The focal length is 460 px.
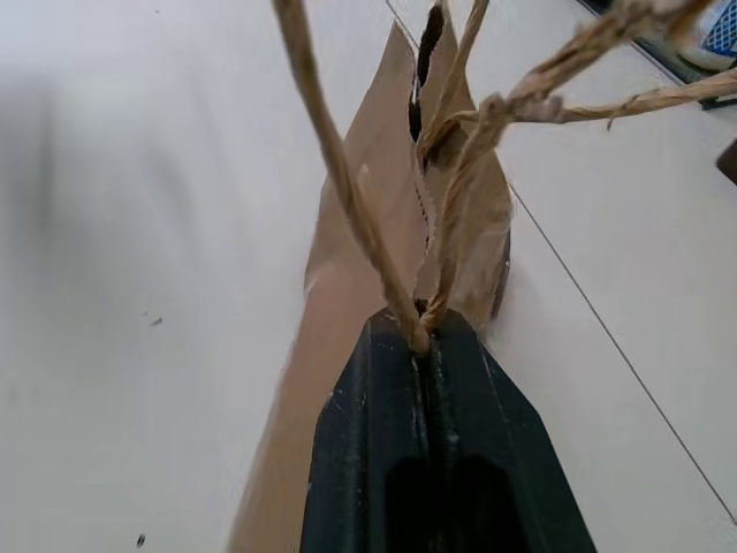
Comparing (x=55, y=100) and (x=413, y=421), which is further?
(x=55, y=100)

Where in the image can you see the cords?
(344, 173)

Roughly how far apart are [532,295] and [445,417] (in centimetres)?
20.2

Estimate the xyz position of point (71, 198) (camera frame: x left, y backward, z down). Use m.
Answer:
(0.173, -0.268, -0.047)

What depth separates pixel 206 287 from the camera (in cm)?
23.7

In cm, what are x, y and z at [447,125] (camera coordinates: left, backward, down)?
(-2.2, -11.6, -3.9)

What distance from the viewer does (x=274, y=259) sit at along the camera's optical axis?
24.9 centimetres

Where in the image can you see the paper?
[366,236]

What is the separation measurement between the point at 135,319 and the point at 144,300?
12 millimetres

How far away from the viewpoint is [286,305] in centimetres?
23.3

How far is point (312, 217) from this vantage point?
26.8 centimetres

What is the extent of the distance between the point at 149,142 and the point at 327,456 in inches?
11.66

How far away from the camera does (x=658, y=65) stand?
40.2 centimetres

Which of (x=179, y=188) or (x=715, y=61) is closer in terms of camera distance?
(x=179, y=188)

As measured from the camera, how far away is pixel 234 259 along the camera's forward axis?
0.814ft

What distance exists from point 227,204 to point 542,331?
0.627ft

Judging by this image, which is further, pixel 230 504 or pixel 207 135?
pixel 207 135

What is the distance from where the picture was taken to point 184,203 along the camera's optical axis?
0.270m

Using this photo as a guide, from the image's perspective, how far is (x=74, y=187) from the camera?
0.898 feet
